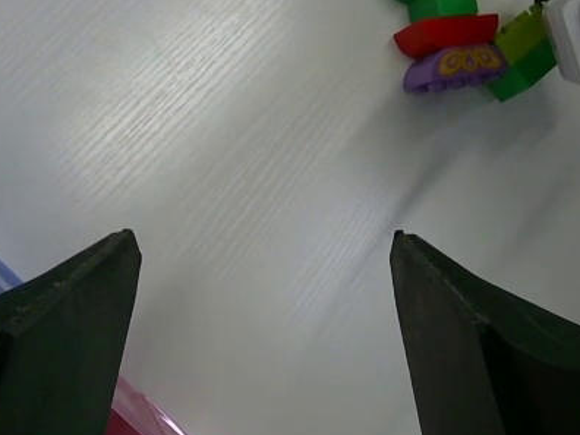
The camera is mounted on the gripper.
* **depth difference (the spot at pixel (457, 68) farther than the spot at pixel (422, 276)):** 9.3 inches
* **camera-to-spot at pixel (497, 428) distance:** 3.1 inches
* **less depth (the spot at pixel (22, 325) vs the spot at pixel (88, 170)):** the spot at pixel (22, 325)
